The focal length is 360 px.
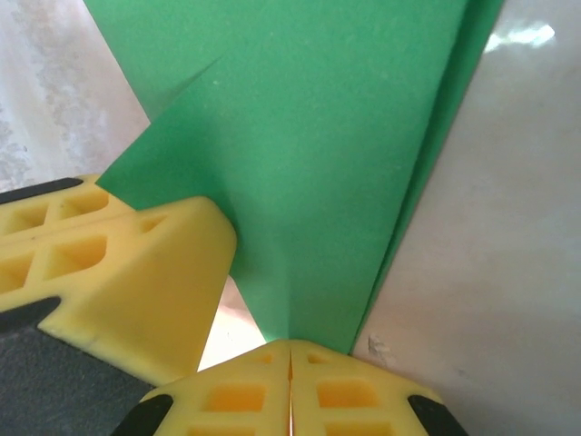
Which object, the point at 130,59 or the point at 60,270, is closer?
the point at 60,270

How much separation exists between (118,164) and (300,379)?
5.4 cm

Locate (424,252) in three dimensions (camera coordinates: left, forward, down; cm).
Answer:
(-2.1, 5.7, 0.5)

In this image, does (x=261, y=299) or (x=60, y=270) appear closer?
(x=60, y=270)

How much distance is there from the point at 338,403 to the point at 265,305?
0.097ft

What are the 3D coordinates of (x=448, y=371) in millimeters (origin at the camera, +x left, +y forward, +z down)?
(-28, 63, 26)

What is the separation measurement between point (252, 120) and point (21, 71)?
0.414 ft

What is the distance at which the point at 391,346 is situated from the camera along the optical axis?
0.070 metres

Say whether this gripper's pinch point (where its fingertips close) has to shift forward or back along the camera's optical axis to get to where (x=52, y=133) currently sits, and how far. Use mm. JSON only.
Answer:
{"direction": "forward", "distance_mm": 50}

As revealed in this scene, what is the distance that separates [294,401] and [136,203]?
0.048 meters

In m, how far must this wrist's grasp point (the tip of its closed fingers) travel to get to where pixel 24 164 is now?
0.182

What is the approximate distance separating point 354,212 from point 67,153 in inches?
5.08

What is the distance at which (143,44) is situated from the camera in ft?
0.255

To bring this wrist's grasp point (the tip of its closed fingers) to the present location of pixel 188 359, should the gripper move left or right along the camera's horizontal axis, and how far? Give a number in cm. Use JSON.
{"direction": "left", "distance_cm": 2.1}

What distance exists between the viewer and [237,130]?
0.226 feet

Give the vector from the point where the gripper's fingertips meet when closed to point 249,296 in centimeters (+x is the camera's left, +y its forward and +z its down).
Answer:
(1.2, 0.0, -1.6)

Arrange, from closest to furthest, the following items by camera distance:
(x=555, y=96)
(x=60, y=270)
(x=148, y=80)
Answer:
(x=555, y=96) → (x=60, y=270) → (x=148, y=80)

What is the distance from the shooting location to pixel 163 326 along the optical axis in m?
0.064

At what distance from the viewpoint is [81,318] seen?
0.052 m

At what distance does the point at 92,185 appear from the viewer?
0.264 feet

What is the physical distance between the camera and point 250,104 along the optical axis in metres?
0.065

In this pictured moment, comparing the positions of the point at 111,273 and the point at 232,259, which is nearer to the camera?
the point at 111,273

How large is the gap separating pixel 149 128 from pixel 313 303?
0.050 metres

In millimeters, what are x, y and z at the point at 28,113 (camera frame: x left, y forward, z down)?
(113, 152, -47)

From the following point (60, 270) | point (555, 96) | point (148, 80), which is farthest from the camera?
point (148, 80)

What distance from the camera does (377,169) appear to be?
0.056m

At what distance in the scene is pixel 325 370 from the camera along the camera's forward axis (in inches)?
2.86
